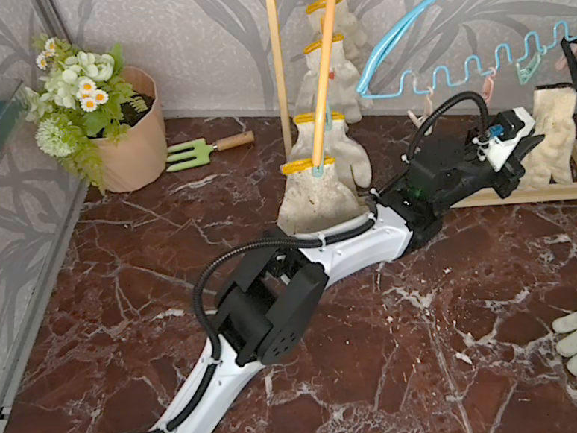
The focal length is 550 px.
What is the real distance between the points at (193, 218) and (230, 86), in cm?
32.3
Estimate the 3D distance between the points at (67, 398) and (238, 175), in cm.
49.0
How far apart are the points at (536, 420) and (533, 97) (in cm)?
48.7
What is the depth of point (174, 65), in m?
1.17
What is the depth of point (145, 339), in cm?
90.7
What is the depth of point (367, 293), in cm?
95.6
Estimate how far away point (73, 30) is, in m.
1.09
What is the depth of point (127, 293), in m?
0.95
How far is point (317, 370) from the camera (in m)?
0.88
